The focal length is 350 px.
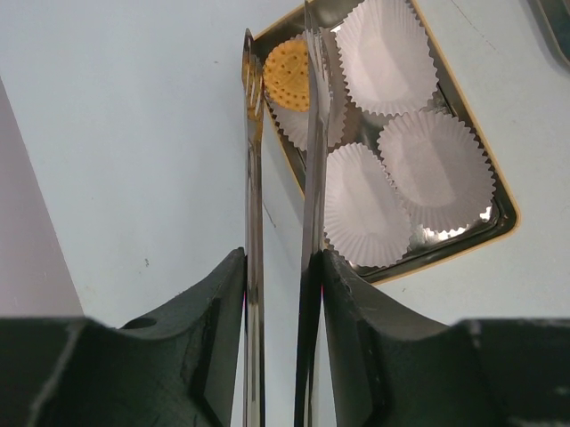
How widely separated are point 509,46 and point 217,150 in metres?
0.24

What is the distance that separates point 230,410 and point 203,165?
24.8 cm

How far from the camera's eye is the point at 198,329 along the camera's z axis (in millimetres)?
70

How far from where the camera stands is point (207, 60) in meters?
0.32

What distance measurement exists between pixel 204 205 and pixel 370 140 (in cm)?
16.0

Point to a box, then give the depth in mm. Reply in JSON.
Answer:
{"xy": [445, 253], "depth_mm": 217}

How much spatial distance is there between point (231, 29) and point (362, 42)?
127mm

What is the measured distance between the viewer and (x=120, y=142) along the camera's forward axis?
35.1 centimetres

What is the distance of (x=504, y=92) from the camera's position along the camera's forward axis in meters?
0.24

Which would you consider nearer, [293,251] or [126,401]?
[126,401]

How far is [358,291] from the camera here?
96 mm

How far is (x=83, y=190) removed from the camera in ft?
1.21

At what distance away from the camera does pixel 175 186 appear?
331mm

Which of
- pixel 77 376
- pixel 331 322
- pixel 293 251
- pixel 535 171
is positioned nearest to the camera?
pixel 77 376

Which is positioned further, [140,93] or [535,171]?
[140,93]

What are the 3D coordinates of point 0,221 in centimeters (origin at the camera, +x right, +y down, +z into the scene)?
(-31.6, 0.6, 37.9)

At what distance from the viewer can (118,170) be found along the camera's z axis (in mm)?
353

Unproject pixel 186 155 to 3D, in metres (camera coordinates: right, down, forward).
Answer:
(-0.095, -0.057, 0.325)
